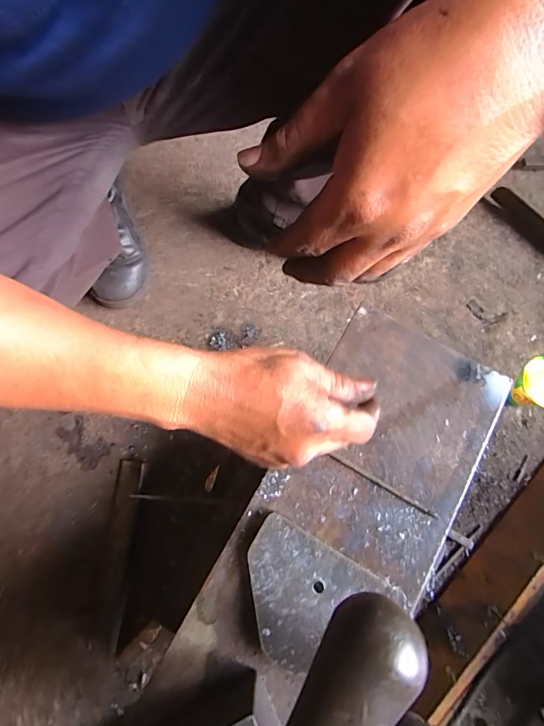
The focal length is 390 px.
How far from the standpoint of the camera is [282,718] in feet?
1.11

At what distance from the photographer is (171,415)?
0.26 metres

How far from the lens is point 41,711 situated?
0.51 meters

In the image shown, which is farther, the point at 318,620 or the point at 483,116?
the point at 318,620

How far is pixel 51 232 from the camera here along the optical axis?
1.201 feet

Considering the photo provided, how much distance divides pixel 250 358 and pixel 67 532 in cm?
47.5

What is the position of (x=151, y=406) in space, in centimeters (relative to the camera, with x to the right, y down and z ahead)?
(-7.8, 2.8, 25.5)

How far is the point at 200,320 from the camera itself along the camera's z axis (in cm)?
64.3

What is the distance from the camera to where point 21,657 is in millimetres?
522

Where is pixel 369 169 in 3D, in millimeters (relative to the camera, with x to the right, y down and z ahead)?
(39, -77, 158)

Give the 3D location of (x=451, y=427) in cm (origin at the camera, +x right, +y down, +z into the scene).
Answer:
(18.2, 6.6, 40.1)

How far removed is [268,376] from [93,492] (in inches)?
17.73

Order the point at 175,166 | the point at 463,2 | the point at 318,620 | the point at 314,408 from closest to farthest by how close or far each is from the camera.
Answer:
the point at 463,2 < the point at 314,408 < the point at 318,620 < the point at 175,166

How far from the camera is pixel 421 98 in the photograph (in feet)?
0.47

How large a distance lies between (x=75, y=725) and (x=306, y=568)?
0.41m

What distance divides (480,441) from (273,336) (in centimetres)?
33.7

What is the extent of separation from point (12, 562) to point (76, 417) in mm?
213

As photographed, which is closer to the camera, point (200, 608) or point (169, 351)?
point (169, 351)

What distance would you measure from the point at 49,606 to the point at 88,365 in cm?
48.3

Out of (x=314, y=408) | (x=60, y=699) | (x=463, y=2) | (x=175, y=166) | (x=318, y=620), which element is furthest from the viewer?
(x=175, y=166)

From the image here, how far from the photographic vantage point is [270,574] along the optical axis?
0.36 meters

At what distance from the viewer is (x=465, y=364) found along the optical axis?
0.42m

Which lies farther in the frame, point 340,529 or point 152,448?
point 152,448
